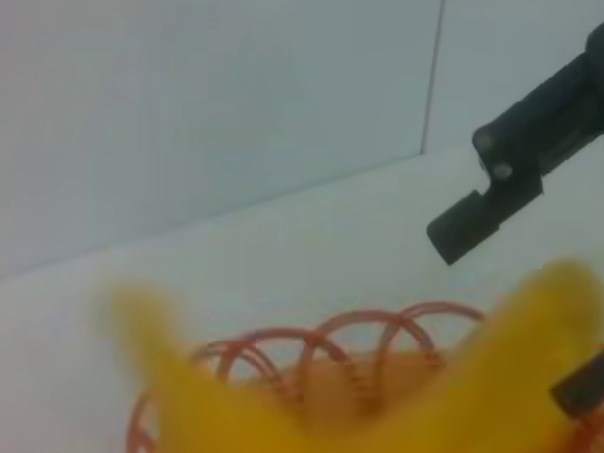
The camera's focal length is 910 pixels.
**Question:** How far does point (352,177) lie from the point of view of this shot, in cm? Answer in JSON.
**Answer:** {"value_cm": 61.0}

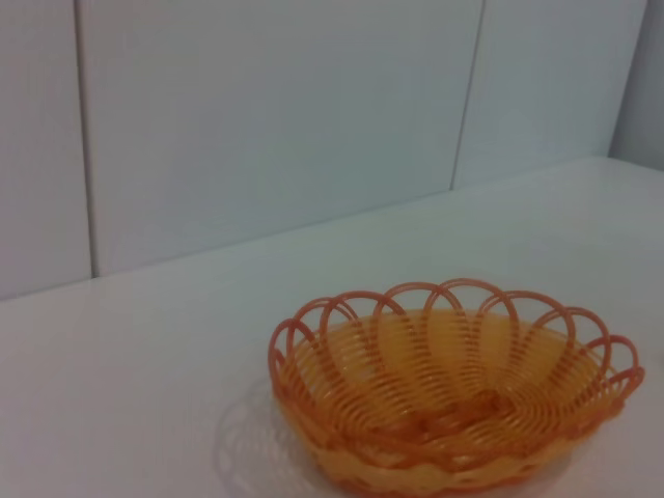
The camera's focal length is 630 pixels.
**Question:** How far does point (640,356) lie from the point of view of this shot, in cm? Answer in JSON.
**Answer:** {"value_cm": 38.7}

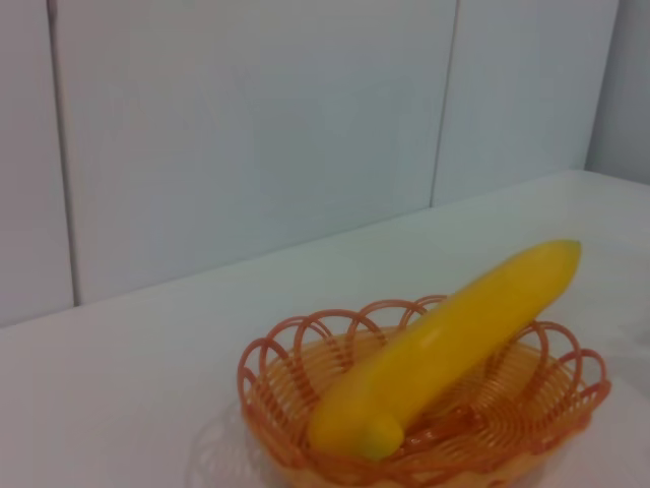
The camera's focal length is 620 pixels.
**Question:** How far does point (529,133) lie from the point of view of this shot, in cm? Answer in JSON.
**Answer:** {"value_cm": 77.7}

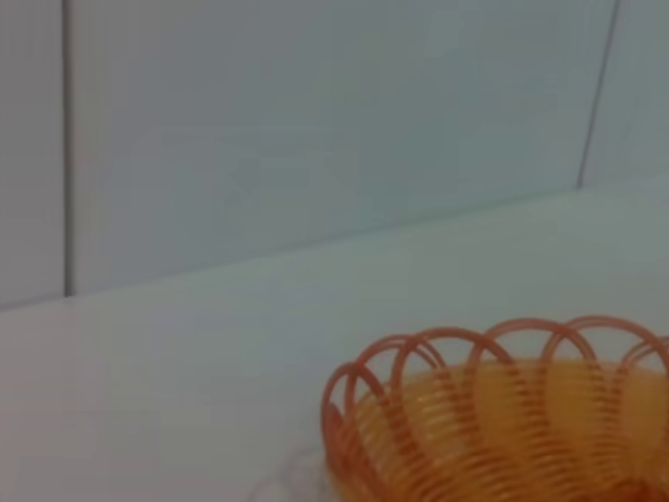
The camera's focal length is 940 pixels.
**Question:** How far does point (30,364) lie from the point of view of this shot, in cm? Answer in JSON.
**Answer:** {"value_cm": 38.4}

